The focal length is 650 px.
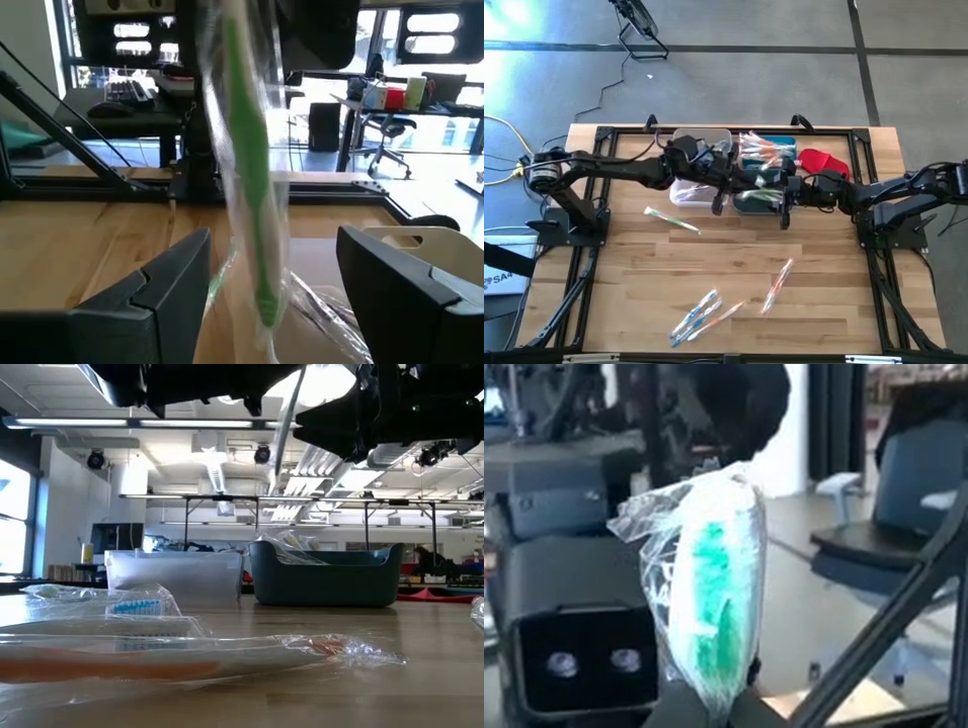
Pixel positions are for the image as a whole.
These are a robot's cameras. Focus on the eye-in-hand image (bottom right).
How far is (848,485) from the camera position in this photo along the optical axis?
2.83m

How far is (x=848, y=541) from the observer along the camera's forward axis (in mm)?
2482

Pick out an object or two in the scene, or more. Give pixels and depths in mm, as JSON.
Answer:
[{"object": "wrapped green toothbrush", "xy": [706, 600], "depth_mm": 100}]

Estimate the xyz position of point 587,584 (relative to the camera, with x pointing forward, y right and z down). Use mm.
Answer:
(183, -40, 11)

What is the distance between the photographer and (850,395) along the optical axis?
5.40m

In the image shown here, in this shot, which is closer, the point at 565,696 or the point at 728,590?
the point at 728,590

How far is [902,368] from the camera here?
5311mm

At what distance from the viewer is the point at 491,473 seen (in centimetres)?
23.5

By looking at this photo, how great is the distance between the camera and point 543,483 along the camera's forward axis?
23.2 cm

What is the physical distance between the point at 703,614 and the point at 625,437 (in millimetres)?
188

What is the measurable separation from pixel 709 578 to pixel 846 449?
553.9 cm

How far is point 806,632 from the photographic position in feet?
9.83

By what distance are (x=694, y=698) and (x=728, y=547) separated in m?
0.02

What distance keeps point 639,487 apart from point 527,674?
0.323ft

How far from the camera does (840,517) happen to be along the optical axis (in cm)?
285.7

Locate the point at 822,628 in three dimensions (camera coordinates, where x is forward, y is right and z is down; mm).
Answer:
(3043, 434, 383)
